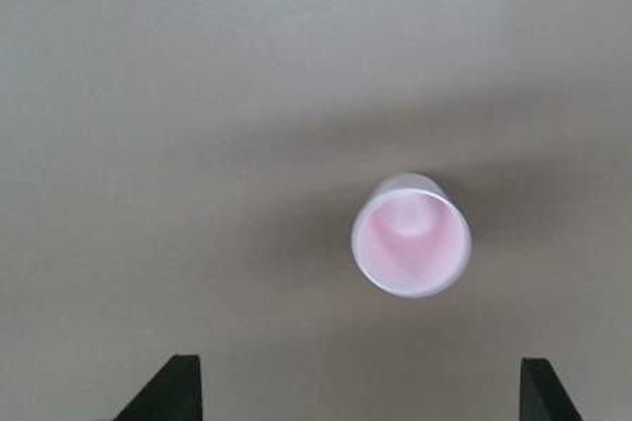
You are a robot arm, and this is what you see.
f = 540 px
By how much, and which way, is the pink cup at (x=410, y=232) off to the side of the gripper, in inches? From here, 0.8 inches to the right.
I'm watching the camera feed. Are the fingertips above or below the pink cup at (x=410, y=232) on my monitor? The fingertips appear below the pink cup at (x=410, y=232) in the picture.
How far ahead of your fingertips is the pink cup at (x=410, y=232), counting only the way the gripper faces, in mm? The pink cup at (x=410, y=232) is 266 millimeters ahead.
